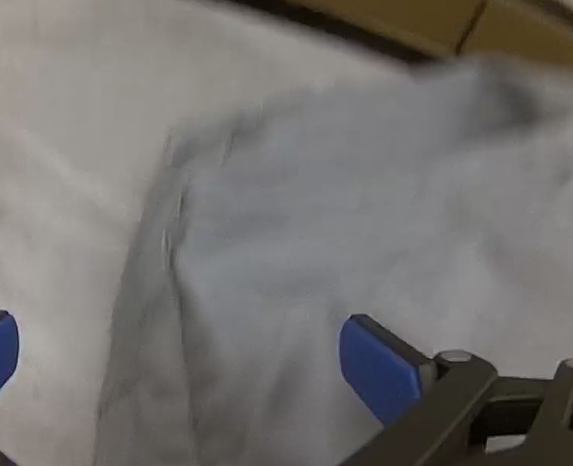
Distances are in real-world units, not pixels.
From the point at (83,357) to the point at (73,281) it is 3.8cm.
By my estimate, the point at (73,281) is 24.1cm from the camera.
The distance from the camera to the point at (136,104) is 33.5cm.
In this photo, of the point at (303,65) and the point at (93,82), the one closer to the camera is the point at (93,82).
